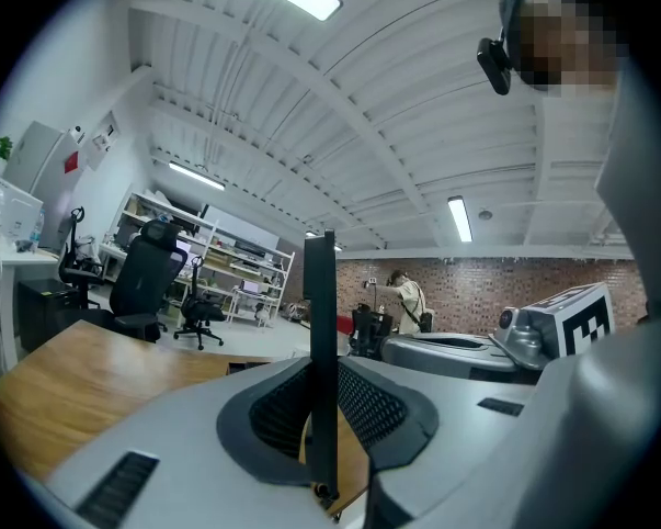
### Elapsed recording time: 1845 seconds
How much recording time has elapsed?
The elapsed recording time is 1845 seconds.

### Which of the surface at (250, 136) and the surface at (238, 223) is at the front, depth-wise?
I'd say the surface at (250, 136).

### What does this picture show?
It is a wide-angle view of a workshop or office with desk chairs, white shelves, a brick wall, a person in the background and grey equipment close to the camera.

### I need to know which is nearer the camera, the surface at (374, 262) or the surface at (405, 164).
Looks like the surface at (405, 164).

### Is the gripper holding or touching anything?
No object can be seen in the gripper's grasp.

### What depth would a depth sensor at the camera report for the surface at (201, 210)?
Looks like 13ft.

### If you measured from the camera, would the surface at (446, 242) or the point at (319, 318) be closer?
Pretty sure it's the point at (319, 318).

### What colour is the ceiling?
White.

